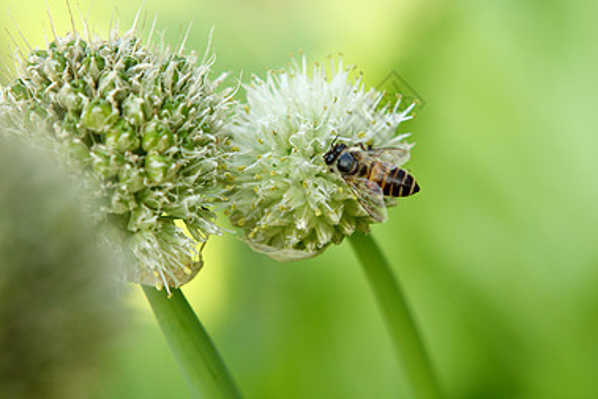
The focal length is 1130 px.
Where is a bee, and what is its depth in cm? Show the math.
Pixel: (373, 174)
Edge pixels: (328, 150), (412, 194)
Span in pixels = √((412 − 328)² + (194 − 150)²) = 95 px
Physical span ≈ 1.1 cm
Distance = focal length × physical span / span in pixels = 1130 × 1.1 / 95 = 13.1 cm
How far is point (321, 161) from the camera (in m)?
0.14
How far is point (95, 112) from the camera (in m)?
0.12
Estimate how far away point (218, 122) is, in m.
0.13
